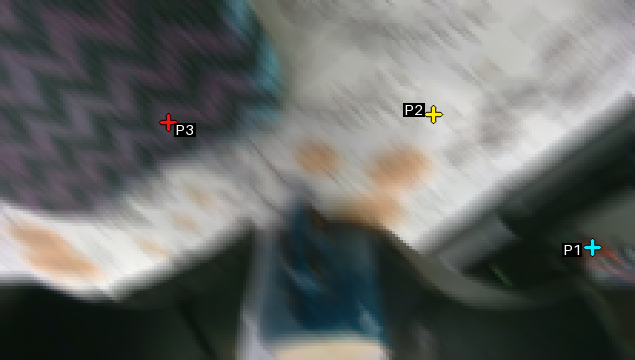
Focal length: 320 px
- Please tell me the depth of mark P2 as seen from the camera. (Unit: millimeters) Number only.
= 125
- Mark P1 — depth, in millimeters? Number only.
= 212
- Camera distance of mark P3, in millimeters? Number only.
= 101
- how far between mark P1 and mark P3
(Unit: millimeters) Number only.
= 263
